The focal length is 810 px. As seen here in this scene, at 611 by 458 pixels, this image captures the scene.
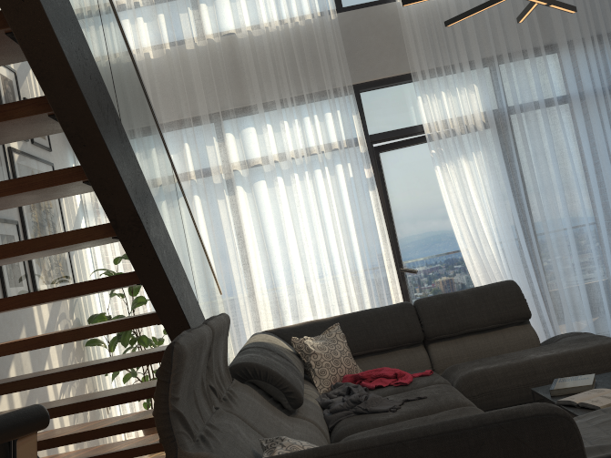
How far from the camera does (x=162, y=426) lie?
6.87 ft

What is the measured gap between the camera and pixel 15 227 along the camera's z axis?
4.94 metres

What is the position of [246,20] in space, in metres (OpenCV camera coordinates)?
(-0.49, -1.73, 6.66)

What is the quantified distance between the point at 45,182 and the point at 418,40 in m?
4.49

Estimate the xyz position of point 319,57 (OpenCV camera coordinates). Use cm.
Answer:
(11, -141, 661)

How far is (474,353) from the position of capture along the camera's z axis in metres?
4.68

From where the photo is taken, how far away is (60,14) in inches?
85.0

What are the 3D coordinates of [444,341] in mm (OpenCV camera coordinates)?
(821, 665, 4771)

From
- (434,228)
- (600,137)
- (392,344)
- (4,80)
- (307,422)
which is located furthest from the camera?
(434,228)

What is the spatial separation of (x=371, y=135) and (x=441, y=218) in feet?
3.06

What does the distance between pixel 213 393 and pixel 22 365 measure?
7.46ft

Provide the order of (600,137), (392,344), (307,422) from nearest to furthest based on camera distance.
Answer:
(307,422) < (392,344) < (600,137)

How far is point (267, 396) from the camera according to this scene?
11.2ft

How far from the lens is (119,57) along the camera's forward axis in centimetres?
315

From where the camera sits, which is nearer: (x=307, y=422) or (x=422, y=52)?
(x=307, y=422)

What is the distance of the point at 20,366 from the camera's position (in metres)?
4.61

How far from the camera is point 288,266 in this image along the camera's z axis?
6.43m

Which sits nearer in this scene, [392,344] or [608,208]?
[392,344]

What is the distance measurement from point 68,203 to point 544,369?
12.6 ft

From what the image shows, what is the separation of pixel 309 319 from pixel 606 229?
2524mm

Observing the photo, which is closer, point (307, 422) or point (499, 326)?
point (307, 422)

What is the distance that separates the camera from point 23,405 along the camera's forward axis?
4.54 metres

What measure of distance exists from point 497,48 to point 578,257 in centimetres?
180
